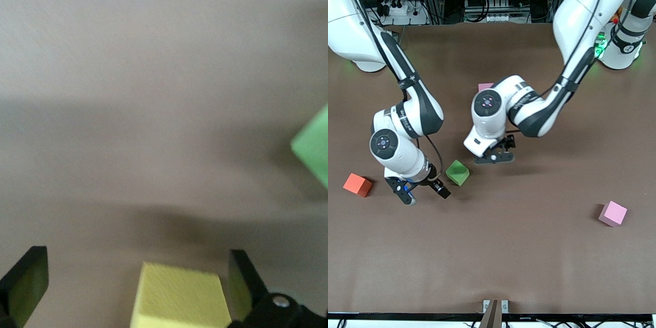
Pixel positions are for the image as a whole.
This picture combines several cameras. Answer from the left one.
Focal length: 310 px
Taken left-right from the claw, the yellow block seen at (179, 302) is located 2.4 centimetres right.
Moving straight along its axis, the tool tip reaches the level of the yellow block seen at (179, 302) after 2.4 centimetres.
